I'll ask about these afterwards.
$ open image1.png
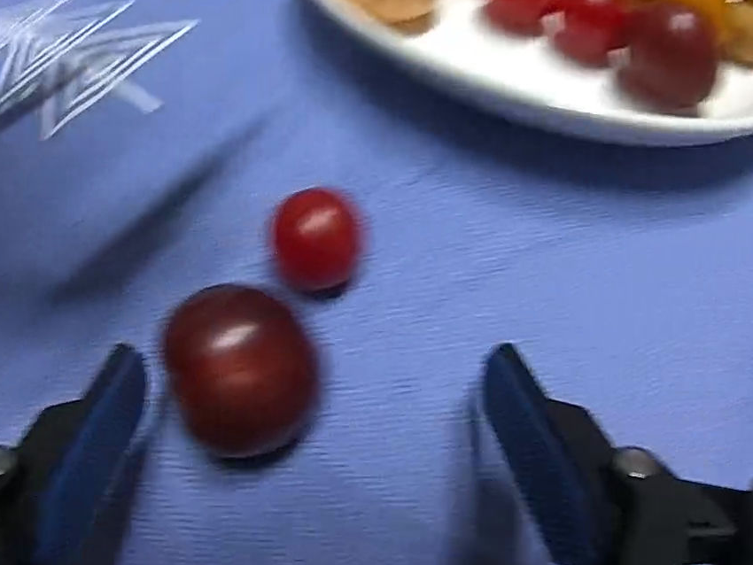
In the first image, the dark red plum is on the left.
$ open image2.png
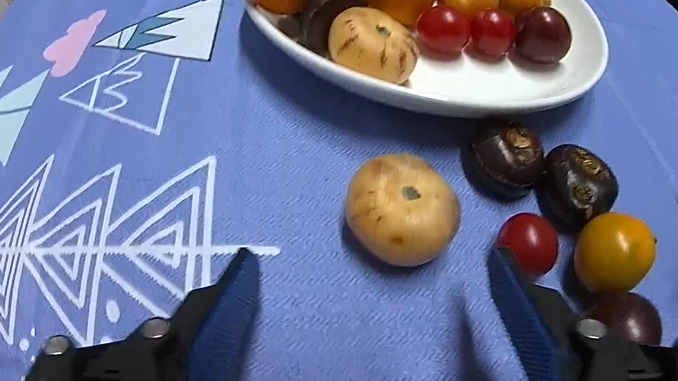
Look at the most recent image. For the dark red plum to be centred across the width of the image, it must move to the left.
